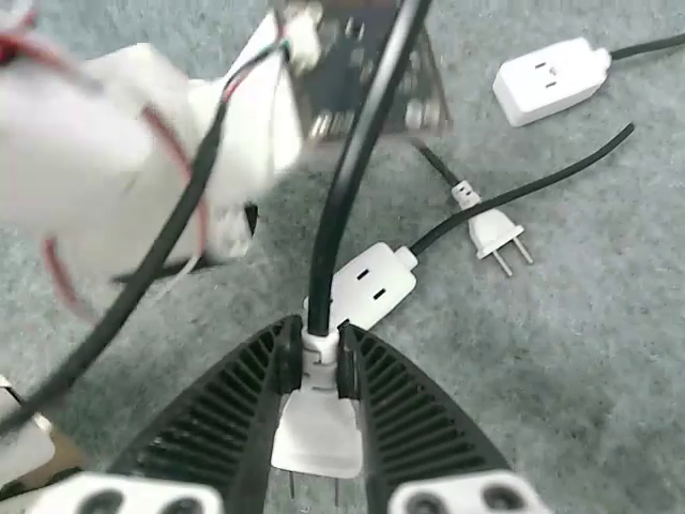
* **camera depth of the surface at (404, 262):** 23.4 cm
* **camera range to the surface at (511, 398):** 23.3 cm
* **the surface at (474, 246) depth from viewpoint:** 24.9 cm
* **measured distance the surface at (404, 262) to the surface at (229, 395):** 14.8 cm
